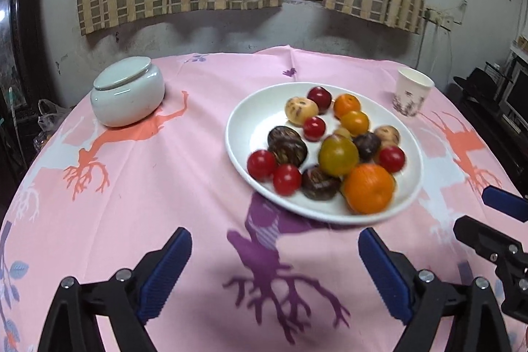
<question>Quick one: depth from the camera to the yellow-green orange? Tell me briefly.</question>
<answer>195 millimetres, roughly.</answer>
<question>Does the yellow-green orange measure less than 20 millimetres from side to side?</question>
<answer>Nope</answer>
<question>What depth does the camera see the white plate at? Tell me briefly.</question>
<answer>Around 297 millimetres.</answer>
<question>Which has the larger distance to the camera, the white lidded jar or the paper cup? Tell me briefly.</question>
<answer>It would be the paper cup.</answer>
